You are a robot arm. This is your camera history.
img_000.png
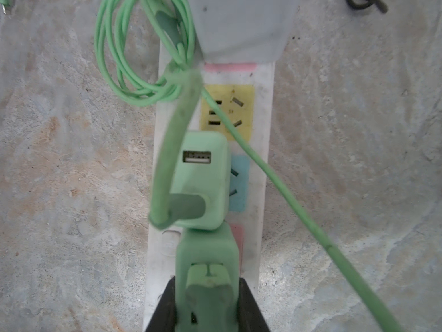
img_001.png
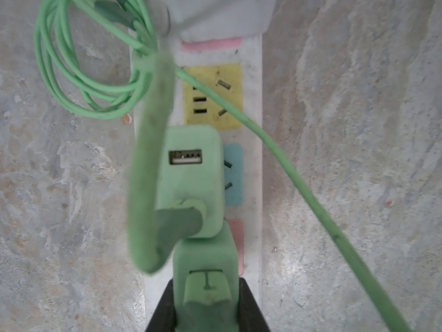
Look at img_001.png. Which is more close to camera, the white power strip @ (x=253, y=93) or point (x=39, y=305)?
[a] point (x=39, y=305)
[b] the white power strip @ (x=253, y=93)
b
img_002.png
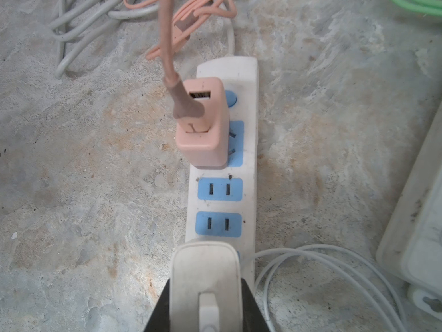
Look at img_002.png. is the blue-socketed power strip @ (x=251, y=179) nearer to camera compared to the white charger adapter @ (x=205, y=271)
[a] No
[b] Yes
a
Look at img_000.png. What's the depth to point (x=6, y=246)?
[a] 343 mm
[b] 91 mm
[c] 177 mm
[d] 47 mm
c
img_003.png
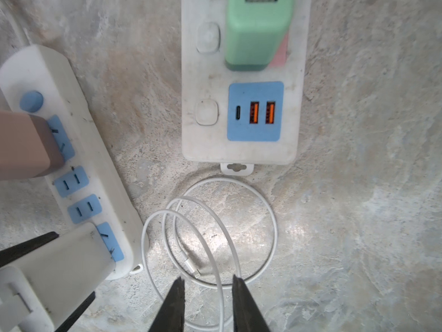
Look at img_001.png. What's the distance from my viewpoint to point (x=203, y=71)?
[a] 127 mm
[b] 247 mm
a
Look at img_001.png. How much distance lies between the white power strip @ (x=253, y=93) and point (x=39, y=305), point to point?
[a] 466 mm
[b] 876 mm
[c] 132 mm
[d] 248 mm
d
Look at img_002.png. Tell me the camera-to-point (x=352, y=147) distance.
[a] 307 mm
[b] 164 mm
b
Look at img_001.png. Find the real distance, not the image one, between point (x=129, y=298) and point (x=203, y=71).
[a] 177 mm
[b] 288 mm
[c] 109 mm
a
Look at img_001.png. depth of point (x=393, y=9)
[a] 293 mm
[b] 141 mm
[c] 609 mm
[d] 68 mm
b
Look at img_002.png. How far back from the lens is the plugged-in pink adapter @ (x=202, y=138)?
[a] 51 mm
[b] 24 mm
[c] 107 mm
c
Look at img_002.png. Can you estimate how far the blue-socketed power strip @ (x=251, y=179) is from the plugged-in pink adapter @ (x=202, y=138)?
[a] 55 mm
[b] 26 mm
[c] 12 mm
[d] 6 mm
a
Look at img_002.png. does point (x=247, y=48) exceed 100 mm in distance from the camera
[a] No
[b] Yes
b
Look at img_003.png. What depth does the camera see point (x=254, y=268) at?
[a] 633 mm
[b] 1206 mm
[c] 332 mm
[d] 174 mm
d
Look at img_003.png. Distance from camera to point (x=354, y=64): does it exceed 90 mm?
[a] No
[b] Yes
b
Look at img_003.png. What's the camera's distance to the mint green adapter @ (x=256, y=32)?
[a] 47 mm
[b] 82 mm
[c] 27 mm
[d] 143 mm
b
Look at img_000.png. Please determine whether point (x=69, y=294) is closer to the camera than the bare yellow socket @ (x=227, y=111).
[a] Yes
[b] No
b
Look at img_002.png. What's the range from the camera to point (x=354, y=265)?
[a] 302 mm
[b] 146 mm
b
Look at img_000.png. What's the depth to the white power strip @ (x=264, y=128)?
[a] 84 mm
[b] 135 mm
b
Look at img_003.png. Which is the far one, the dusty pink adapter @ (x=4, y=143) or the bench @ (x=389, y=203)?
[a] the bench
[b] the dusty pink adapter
a
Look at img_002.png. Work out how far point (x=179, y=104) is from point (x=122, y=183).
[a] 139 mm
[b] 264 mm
a
